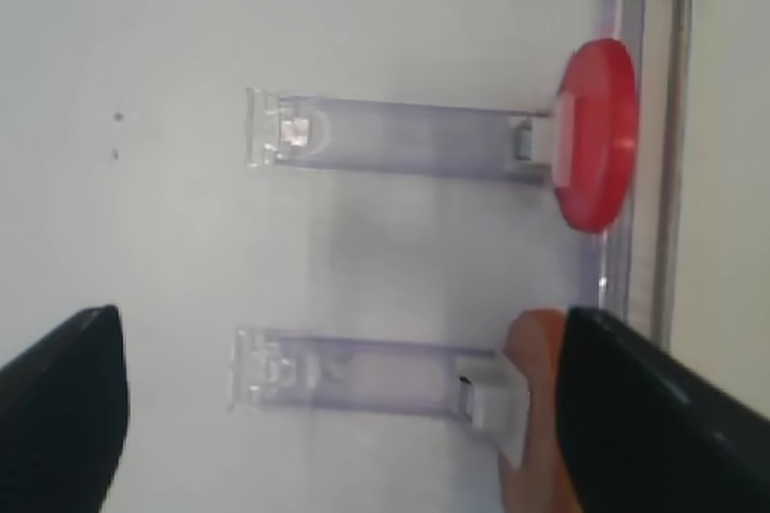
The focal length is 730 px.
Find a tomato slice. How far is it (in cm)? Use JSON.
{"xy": [601, 132], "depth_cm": 29.3}
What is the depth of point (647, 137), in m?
0.361
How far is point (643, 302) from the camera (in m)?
0.361
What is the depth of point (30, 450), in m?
0.087
